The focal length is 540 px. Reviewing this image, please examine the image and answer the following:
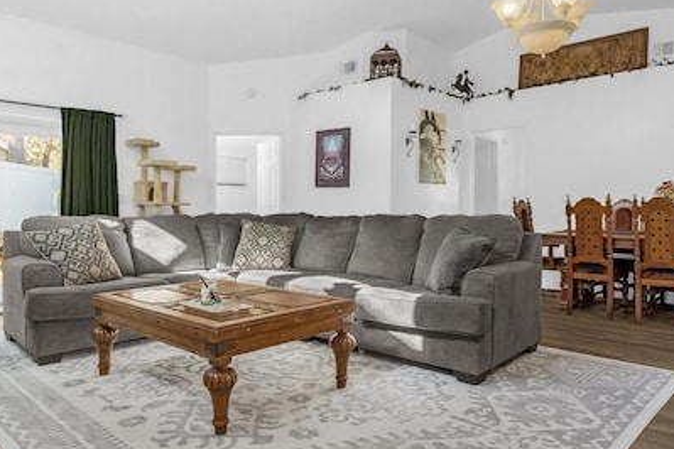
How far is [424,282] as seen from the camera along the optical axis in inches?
149

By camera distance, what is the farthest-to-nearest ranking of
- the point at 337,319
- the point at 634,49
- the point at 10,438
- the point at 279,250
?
1. the point at 634,49
2. the point at 279,250
3. the point at 337,319
4. the point at 10,438

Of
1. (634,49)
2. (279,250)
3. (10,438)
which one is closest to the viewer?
(10,438)

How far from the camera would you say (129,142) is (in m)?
6.00

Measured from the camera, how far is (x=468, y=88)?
7.12 meters

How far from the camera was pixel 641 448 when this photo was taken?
89.3 inches

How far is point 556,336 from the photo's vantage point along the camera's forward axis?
4130mm

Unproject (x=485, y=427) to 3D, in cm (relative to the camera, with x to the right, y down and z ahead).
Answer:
(67, 91, 245)

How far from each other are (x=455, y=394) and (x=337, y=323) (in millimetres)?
721

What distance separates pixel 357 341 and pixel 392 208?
8.95 ft

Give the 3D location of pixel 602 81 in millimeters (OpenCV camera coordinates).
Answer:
(3063, -1651, 6160)

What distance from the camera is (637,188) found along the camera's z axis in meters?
5.97

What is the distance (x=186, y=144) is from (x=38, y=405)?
14.5 feet

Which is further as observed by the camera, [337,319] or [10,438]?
[337,319]

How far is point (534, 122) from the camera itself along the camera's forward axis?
6654mm

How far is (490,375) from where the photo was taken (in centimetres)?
316

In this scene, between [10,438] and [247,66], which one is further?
[247,66]

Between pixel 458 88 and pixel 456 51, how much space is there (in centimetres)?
53

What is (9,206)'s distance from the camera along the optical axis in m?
5.38

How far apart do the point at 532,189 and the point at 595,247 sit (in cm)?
189

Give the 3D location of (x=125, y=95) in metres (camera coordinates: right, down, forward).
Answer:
(-2.37, -1.46, 6.09)

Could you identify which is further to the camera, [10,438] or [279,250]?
[279,250]

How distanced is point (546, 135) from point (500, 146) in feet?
5.15
